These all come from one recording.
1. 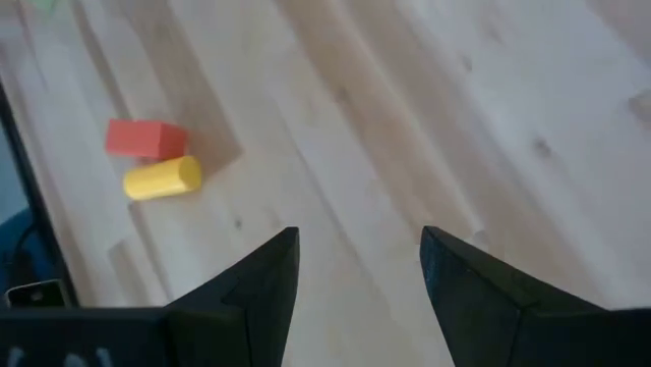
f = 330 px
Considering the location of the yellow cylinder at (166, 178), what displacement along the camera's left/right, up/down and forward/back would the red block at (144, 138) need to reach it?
right 2.2 cm; down 3.5 cm; back 0.5 cm

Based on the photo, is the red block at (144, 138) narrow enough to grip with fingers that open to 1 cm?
no

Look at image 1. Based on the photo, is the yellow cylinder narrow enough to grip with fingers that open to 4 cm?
yes

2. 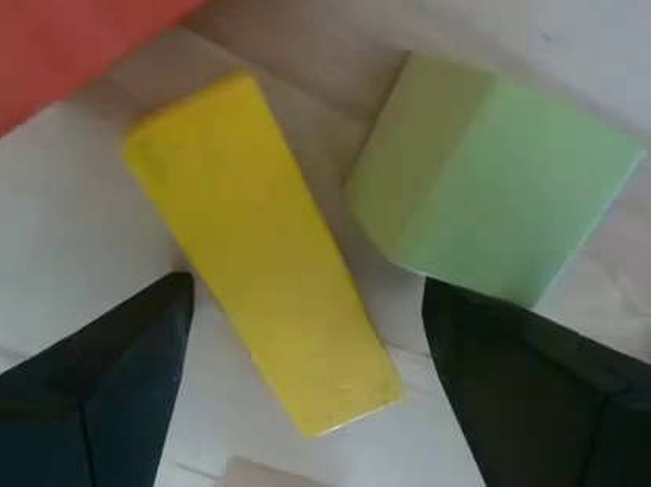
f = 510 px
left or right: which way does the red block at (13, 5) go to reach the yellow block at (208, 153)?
right

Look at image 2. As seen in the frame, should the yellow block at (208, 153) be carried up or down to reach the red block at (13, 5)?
up

